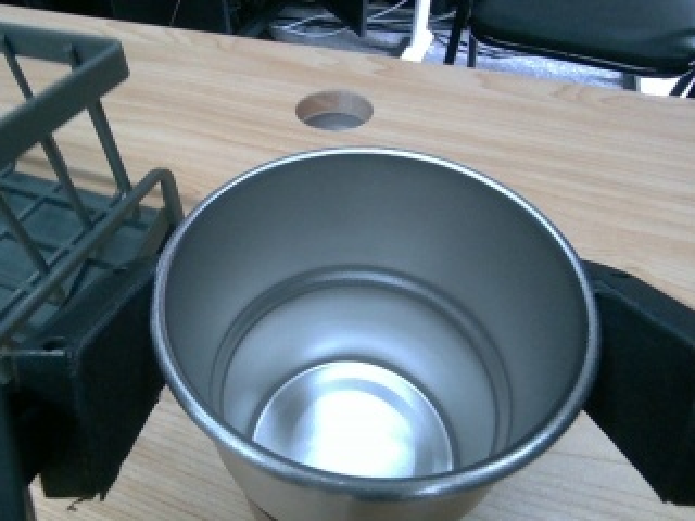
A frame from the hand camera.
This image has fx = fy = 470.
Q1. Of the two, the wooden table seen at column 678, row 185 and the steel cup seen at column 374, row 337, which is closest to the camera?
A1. The steel cup

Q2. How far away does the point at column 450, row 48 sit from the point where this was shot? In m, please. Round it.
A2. Approximately 0.94 m

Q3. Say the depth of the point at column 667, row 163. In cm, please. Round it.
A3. Approximately 27 cm

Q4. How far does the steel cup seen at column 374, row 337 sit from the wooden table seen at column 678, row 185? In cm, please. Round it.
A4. Approximately 21 cm

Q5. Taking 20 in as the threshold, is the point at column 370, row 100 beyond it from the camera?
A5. No

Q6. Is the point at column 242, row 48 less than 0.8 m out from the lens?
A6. Yes

